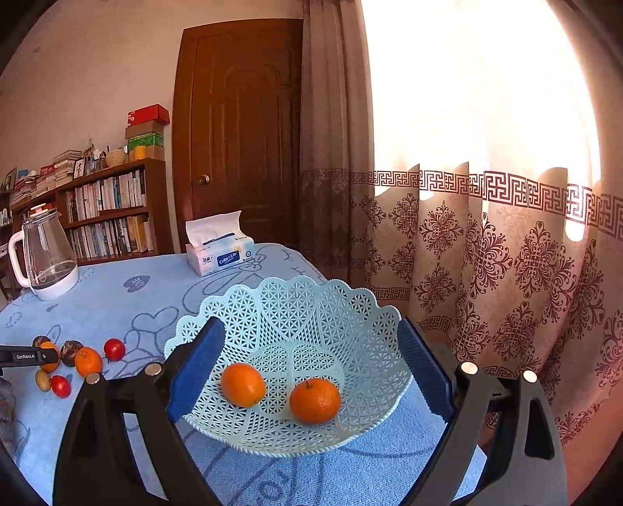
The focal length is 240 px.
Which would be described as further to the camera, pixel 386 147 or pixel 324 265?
pixel 324 265

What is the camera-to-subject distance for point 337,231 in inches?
42.45

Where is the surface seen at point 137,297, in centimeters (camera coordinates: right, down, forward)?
(-30.0, 7.4, 33.5)

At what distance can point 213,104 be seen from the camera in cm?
116.0

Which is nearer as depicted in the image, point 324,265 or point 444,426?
point 444,426

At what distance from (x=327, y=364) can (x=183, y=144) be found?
4.820 feet

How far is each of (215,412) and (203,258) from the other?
1.046 feet

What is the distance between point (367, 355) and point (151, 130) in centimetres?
145.7

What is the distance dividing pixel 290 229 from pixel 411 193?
89.6 centimetres

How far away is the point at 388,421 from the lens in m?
0.154

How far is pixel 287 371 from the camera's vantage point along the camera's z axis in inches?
8.49

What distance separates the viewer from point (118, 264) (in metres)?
0.462

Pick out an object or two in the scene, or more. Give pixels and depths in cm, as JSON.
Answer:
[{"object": "pale blue lattice plastic basket", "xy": [350, 311], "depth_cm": 26.0}, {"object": "patterned curtain", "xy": [486, 253], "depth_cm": 31.5}]

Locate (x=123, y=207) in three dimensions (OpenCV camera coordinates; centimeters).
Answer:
(-107.8, -27.8, 106.0)

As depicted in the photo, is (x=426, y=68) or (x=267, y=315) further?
(x=426, y=68)

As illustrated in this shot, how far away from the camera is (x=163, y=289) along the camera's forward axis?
1.210 ft

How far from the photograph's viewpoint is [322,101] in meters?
0.928

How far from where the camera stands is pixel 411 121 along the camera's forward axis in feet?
1.984
